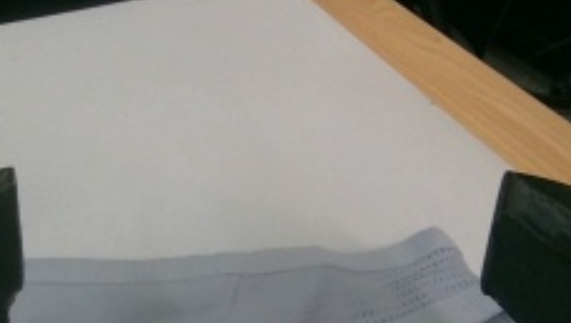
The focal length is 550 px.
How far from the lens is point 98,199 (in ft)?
0.891

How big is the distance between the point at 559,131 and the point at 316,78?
16.9 cm

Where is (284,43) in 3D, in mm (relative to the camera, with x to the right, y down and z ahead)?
(-2, -86, 406)

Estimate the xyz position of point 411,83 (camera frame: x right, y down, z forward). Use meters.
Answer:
(0.090, -0.057, 0.420)

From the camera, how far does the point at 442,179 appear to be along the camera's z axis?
321 mm

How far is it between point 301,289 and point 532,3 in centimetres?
135.1

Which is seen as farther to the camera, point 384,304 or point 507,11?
point 507,11

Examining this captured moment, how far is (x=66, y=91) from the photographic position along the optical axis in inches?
13.04

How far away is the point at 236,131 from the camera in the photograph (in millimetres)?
326

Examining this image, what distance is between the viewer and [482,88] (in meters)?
0.430

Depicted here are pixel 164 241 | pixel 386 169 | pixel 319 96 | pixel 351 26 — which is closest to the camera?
pixel 164 241

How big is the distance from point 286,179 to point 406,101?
0.375 feet

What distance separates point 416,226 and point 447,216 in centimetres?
1.9

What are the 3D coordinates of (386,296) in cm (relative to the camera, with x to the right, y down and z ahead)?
(3.7, 5.1, 21.5)

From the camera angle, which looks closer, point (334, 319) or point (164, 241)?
point (334, 319)

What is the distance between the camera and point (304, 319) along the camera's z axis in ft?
0.650

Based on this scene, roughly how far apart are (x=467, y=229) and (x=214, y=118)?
15.3 centimetres

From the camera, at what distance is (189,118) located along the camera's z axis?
32.9 centimetres

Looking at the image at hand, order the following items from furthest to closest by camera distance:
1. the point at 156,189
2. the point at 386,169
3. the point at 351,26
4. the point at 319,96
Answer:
the point at 351,26, the point at 319,96, the point at 386,169, the point at 156,189

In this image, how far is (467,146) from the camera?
0.345 m

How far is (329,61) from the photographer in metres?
0.396

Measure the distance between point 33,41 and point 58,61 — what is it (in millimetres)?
34

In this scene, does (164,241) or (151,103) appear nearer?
(164,241)
